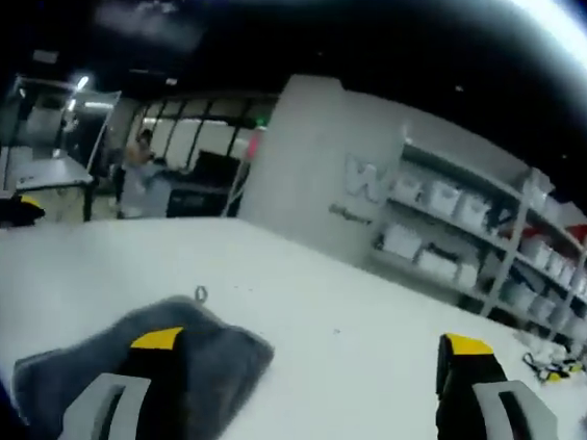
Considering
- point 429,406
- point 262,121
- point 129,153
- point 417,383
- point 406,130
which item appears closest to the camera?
point 429,406

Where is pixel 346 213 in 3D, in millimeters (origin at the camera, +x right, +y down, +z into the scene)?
(686, -85, 2831)

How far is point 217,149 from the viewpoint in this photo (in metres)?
4.05

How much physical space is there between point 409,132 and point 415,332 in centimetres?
283.8

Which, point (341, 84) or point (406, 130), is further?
point (341, 84)

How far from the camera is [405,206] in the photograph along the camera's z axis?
253.0cm

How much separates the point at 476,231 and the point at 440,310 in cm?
157.2

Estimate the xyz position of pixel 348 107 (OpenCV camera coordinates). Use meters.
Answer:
(0.741, -1.600, 2.761)

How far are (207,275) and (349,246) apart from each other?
2.53 metres

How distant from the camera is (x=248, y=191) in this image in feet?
10.54

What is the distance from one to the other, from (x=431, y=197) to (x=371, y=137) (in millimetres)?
1267

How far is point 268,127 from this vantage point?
3113 mm

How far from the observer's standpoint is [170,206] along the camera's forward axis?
2.15m

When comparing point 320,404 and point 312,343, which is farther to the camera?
point 312,343

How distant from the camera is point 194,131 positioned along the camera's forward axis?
4345 millimetres

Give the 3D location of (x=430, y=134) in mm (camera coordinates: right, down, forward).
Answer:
(1837, -1211, 2437)

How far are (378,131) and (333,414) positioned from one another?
3067 mm

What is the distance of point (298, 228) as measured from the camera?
3.03m

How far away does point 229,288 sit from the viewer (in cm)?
45.8

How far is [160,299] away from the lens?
324 mm

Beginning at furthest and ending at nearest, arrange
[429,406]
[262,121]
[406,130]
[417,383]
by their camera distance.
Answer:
[262,121]
[406,130]
[417,383]
[429,406]

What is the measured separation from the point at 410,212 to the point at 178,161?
4711 mm

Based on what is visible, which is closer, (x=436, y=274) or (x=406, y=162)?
(x=436, y=274)
